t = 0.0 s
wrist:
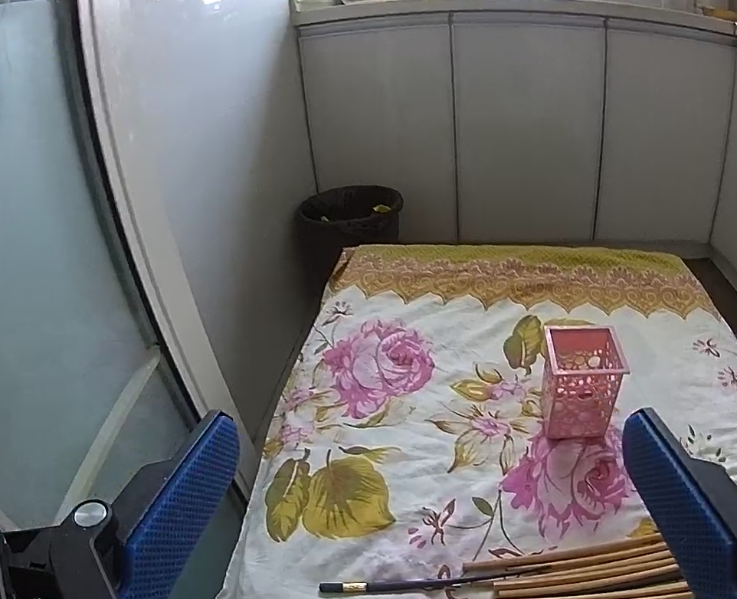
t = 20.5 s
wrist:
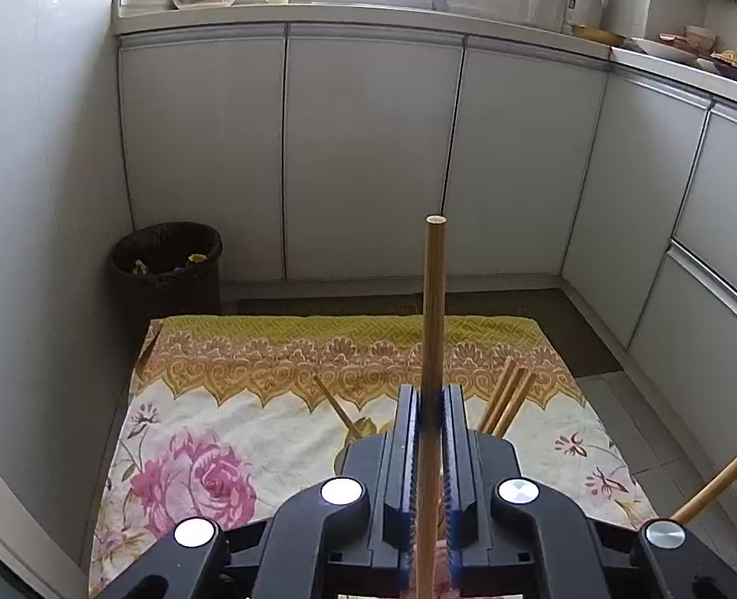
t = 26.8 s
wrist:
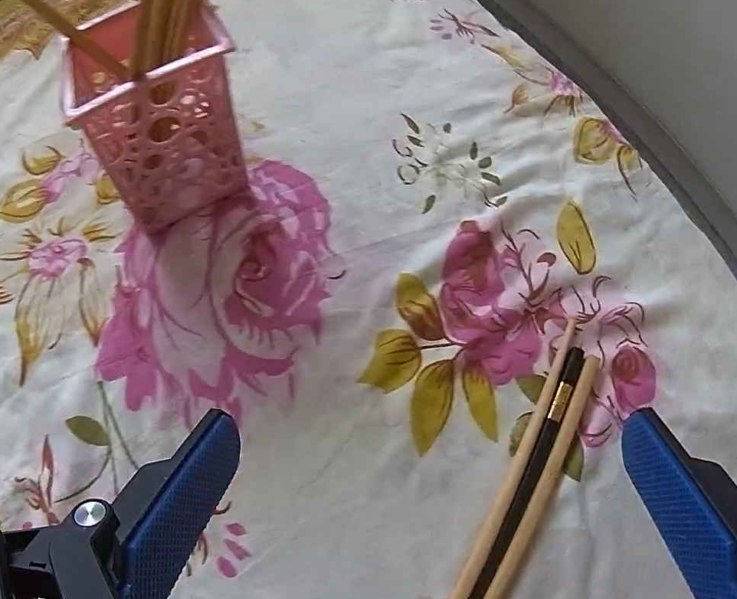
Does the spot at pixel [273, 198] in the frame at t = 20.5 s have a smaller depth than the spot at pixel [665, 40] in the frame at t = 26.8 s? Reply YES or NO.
NO.

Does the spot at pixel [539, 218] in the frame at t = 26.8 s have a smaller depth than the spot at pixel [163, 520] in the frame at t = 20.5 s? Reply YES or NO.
YES.

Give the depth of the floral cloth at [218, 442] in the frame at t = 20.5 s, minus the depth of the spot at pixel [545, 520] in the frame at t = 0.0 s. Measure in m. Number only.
0.136

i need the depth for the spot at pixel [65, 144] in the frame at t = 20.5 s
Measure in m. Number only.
0.703

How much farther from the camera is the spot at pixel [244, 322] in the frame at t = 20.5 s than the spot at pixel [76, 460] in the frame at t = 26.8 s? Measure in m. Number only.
0.510

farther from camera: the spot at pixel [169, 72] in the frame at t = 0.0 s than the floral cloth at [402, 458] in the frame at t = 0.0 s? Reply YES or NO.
YES.

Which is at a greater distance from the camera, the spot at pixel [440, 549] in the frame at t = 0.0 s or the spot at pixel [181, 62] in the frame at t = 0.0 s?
spot at pixel [181, 62] in the frame at t = 0.0 s

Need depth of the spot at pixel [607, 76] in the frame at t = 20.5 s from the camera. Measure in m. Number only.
1.011

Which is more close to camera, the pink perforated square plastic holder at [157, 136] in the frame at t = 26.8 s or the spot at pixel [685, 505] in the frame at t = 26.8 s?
spot at pixel [685, 505] in the frame at t = 26.8 s

